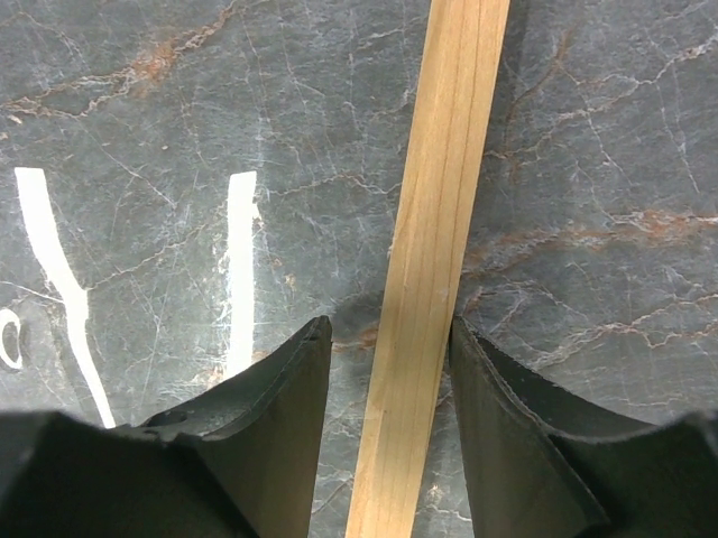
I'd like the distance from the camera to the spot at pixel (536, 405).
7.8 centimeters

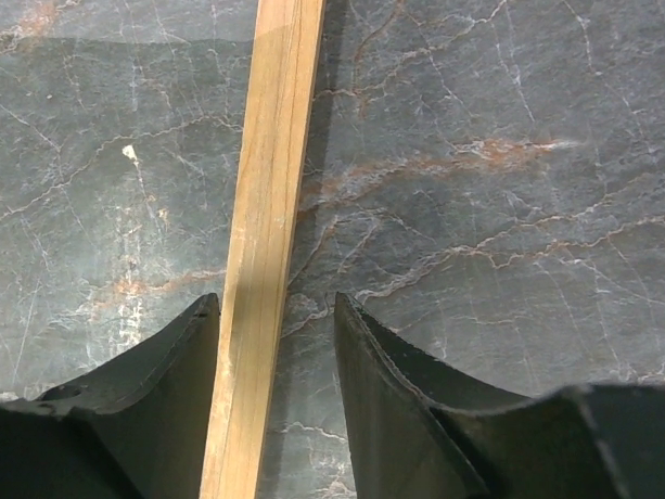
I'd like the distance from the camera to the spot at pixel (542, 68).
15.4 centimeters

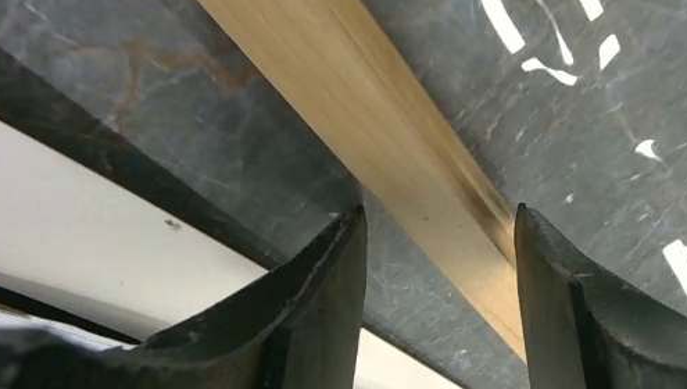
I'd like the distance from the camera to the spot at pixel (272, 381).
7.1 centimeters

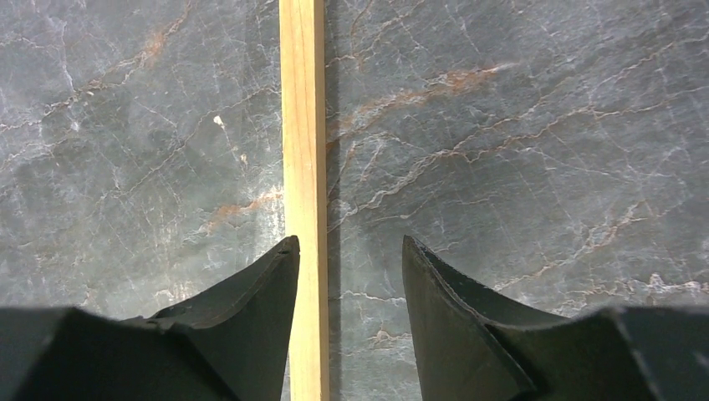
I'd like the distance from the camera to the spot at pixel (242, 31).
18.4 centimeters

